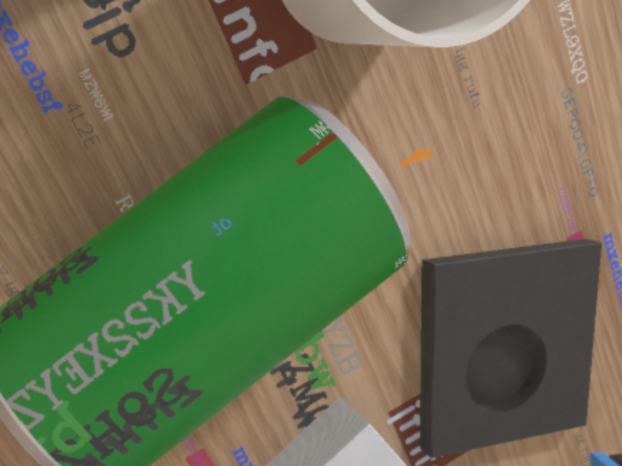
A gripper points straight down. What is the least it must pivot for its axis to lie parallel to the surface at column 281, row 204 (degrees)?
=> 64°
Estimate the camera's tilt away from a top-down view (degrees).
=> 23°
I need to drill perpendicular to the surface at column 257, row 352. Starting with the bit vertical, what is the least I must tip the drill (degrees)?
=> 27°
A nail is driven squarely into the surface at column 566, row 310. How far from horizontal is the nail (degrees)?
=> 90°
